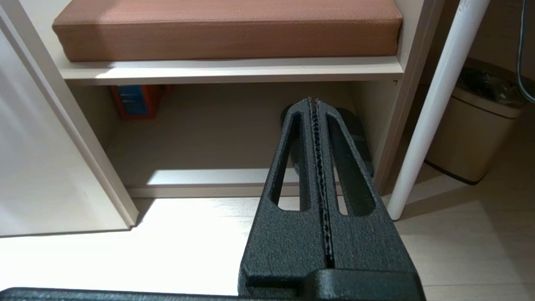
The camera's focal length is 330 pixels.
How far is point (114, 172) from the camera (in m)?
0.773
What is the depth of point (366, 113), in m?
0.929
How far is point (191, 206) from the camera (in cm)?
92.4
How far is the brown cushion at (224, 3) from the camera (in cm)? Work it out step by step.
Real span ~ 66.4 cm
Edge pixels: (67, 6), (391, 0)
Apparent span = sqrt((391 - 67)**2 + (6 - 0)**2) = 324 px
Distance = focal length * real span / apparent span = 330 * 66.4 / 324 = 67.6 cm
